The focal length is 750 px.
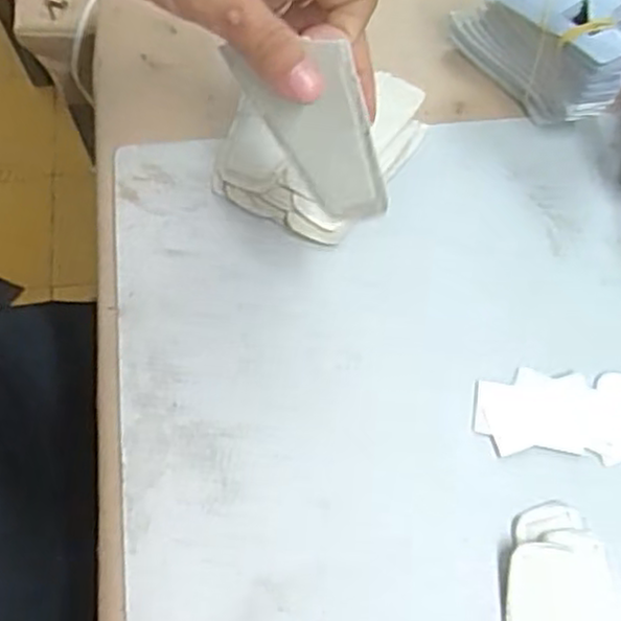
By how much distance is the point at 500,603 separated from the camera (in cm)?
34.8

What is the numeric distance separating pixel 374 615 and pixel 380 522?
40 millimetres

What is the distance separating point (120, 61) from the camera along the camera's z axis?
1.404 ft

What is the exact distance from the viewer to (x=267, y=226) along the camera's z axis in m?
0.402

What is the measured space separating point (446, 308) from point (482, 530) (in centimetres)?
11.0

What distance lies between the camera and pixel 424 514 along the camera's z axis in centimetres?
35.9

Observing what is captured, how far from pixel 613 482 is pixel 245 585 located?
0.182 m

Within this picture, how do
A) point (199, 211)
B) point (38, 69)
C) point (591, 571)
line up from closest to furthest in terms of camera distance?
point (591, 571) → point (199, 211) → point (38, 69)

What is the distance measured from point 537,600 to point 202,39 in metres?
0.343

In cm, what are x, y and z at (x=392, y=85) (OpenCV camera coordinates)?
(4.5, -12.4, 41.0)

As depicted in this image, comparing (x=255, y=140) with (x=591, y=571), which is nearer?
(x=591, y=571)

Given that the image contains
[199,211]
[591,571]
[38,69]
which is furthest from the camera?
[38,69]

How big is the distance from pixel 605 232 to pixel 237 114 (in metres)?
0.215

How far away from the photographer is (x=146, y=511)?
1.158 ft

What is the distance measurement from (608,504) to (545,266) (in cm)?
12.5

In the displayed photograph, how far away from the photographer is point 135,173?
1.334 feet

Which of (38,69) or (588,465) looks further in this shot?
(38,69)

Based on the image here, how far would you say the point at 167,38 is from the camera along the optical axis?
433 millimetres

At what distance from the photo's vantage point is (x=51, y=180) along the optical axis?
126.3 cm

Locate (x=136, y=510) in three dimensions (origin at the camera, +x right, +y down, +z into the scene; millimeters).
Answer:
(-80, 92, 353)

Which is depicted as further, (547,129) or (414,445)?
(547,129)

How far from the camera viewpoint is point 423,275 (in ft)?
1.302

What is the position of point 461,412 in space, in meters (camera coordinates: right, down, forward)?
(0.075, 0.050, 0.376)
